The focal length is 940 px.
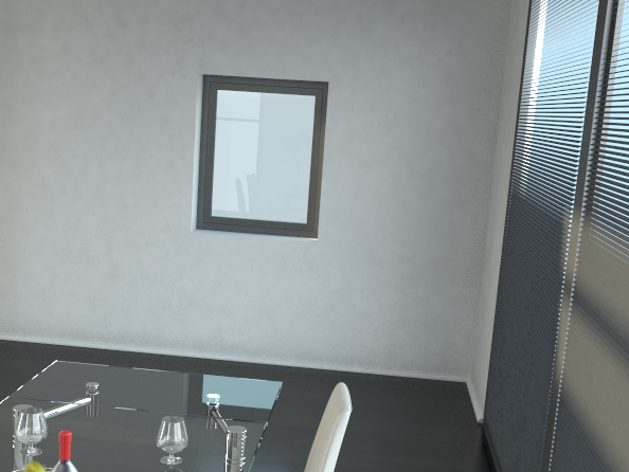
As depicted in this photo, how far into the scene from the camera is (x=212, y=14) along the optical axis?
642 centimetres

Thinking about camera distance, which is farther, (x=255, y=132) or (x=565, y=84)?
(x=255, y=132)

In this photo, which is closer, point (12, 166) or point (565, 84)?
point (565, 84)

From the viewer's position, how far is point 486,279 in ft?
20.3

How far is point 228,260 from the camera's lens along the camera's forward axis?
663cm

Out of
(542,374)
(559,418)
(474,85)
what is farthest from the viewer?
(474,85)

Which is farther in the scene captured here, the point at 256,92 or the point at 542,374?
the point at 256,92

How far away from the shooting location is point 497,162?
6194mm

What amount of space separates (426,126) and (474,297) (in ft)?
4.02

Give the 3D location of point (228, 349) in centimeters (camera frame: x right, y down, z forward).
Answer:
(-62, 82, 671)

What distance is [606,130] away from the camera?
3338mm

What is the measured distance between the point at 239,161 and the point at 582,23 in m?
3.31

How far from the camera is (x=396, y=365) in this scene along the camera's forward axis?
663cm

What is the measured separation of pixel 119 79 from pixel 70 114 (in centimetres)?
43

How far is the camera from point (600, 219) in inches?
125

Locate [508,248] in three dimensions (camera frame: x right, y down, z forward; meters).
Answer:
(1.07, 0.07, 5.25)

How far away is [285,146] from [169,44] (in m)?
1.06

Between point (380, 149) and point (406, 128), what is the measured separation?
0.72 feet

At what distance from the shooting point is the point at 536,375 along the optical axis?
13.2ft

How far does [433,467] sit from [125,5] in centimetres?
371

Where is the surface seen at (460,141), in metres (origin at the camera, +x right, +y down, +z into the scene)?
(0.98, -0.63, 6.40)

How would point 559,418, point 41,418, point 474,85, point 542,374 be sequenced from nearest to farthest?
point 41,418
point 559,418
point 542,374
point 474,85

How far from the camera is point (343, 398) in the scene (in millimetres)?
2856
